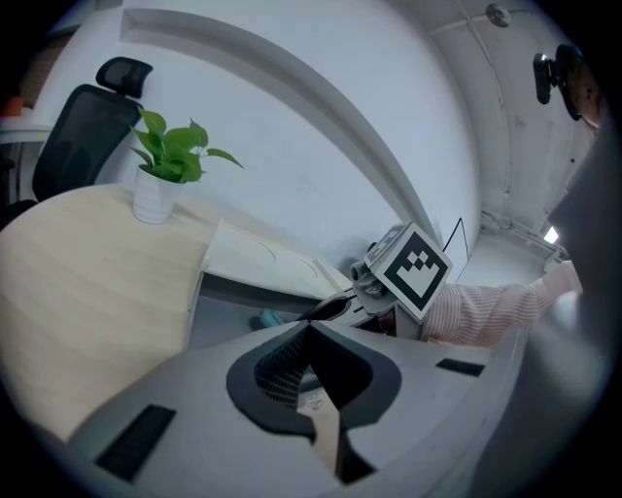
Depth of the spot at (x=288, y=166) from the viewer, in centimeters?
I'd estimate 69.3 cm.
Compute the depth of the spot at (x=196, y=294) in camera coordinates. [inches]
It's roughly 4.6 in from the lens.
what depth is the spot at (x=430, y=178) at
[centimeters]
Close to 90.7 cm.
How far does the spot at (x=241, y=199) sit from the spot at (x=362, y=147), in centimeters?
About 76.8 cm.
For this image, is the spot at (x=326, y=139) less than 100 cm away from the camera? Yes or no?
yes
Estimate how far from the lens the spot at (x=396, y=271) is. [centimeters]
It's about 11.3 cm away.
